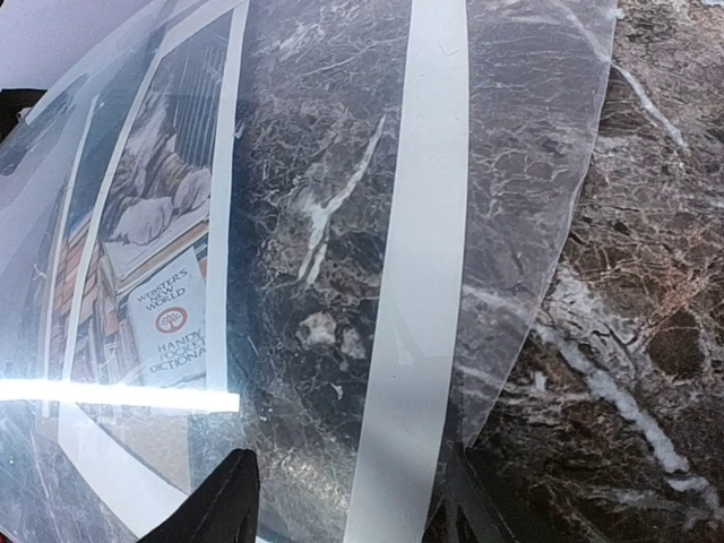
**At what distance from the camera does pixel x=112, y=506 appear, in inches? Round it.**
7

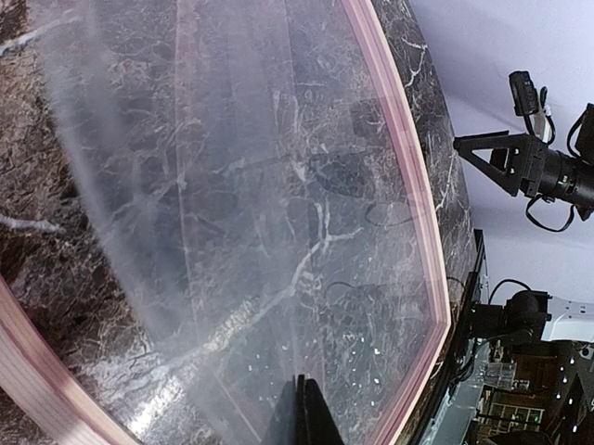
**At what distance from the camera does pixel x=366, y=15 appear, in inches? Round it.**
10

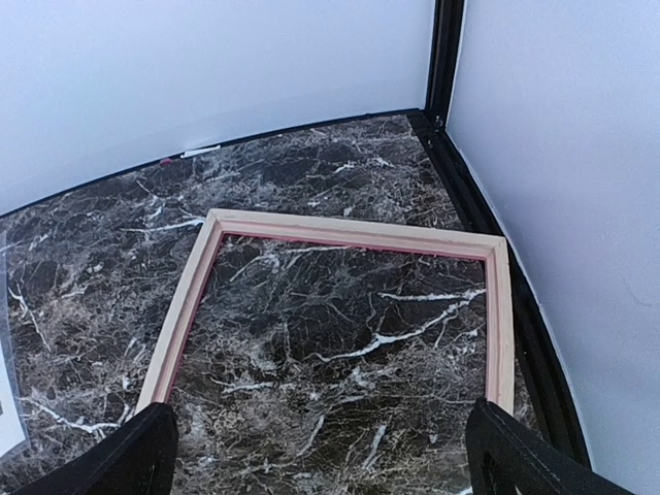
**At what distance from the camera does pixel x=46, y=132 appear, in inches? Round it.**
16

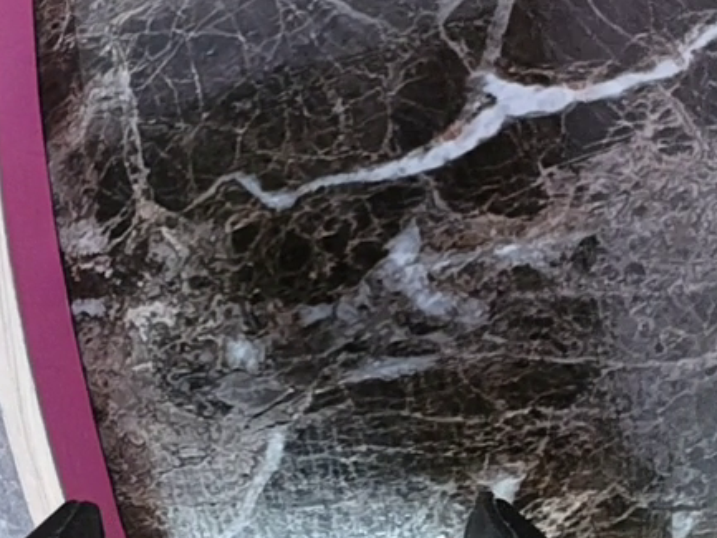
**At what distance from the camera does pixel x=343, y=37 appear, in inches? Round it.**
5

